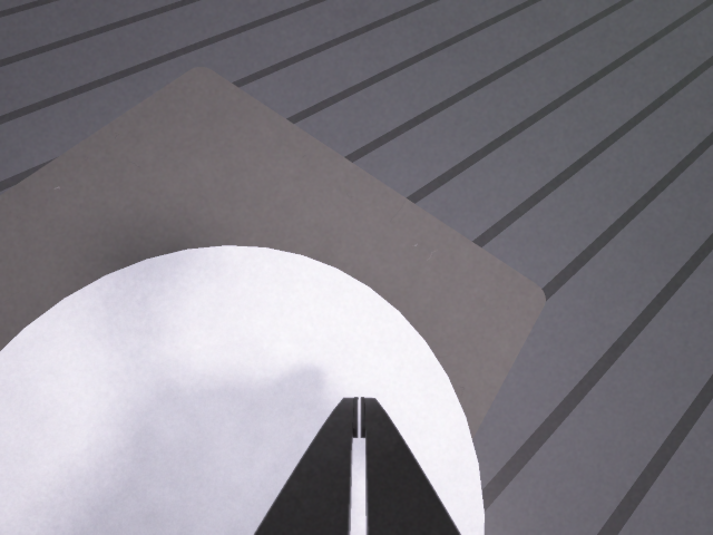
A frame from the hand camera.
Input: What's the range from the camera to the point at x=28, y=259?
Output: 24.2 cm
Input: What is the distance between the camera and the point at x=191, y=312?
Output: 22.9 cm
Input: I want to know how far the plate at x=212, y=397 is from the camera.
Output: 21.7 cm
Input: So how far is the plate at x=212, y=397 from the point at x=248, y=320?
Output: 4.5 cm
